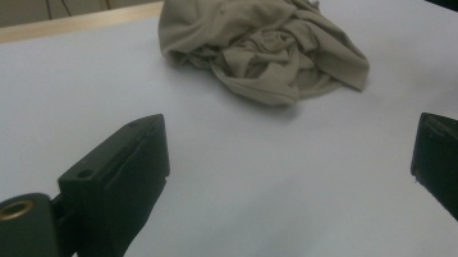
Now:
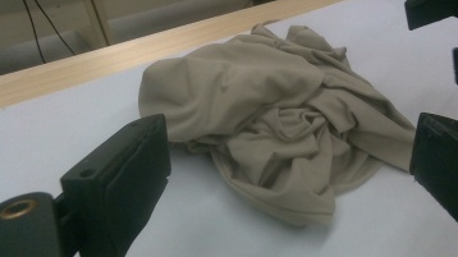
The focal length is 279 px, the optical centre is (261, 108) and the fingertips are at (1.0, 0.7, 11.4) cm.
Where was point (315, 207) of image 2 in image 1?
[283, 90]
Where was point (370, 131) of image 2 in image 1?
[328, 50]
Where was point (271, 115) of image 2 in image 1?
[256, 35]
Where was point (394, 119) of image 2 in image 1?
[350, 48]
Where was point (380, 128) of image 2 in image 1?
[337, 50]
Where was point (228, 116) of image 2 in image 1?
[224, 31]
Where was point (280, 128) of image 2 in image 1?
[262, 43]
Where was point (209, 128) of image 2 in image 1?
[210, 36]
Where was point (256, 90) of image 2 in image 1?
[245, 13]
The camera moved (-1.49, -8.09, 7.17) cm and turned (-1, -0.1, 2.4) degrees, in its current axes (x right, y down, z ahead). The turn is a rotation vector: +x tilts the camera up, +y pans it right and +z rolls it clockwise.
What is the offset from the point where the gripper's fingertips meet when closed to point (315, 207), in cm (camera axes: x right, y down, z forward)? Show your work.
Same point in image 1: (283, 90)
Lens distortion: small
Corrected for the turn = (283, 90) rotated by (1, 0.1, -2.4) degrees = (283, 84)
Shift in y = 84 − 207 = -123 px
Pixels from centre = 84 − 108 = -24 px
Depth = (focal length × move down − pixels from centre × move ahead) ÷ shift = (279 × (-8.09) − (-24) × 7.17) ÷ (-123) = (-2257.11 − (-172.08)) ÷ (-123) = -2085.03 ÷ (-123) = 17.0 cm
Right of the camera = (x − centre x) × depth ÷ focal length = (315 − 261) × 17.0 ÷ 279 = 3.3 cm
Down from the camera = (y − centre y) × depth ÷ focal length = (207 − 108) × 17.0 ÷ 279 = 6.0 cm
Offset = (right, down, depth) − fingertips = (3.3, 6.0, 17.0) − (1.0, 0.7, 11.4) = (2.3, 5.3, 5.6) cm
Between the fingers? no
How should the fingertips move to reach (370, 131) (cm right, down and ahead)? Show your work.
Same point in image 1: (328, 50)
Lens distortion: small
Corrected for the turn = (328, 50) rotated by (1, 0.1, -2.4) degrees = (326, 42)
Shift in y = 42 − 131 = -89 px
Pixels from centre = 42 − 108 = -66 px
Depth = (focal length × move down − pixels from centre × move ahead) ÷ shift = (279 × (-8.09) − (-66) × 7.17) ÷ (-89) = (-2257.11 − (-473.22)) ÷ (-89) = -1783.89 ÷ (-89) = 20.0 cm
Right of the camera = (x − centre x) × depth ÷ focal length = (370 − 261) × 20.0 ÷ 279 = 7.8 cm
Down from the camera = (y − centre y) × depth ÷ focal length = (131 − 108) × 20.0 ÷ 279 = 1.6 cm
Offset = (right, down, depth) − fingertips = (7.8, 1.6, 20.0) − (1.0, 0.7, 11.4) = (6.8, 0.9, 8.6) cm
Between the fingers? no
